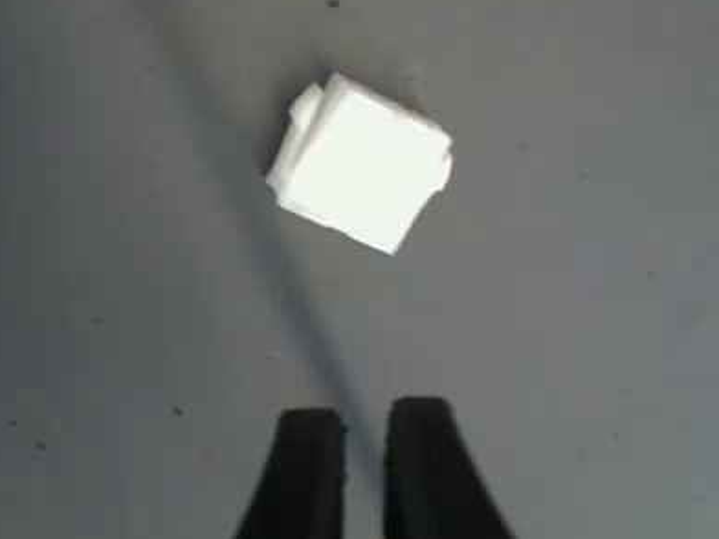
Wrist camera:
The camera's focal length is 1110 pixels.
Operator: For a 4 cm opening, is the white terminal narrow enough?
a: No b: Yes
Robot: b
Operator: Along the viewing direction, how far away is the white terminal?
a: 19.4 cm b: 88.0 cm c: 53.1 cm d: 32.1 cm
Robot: a
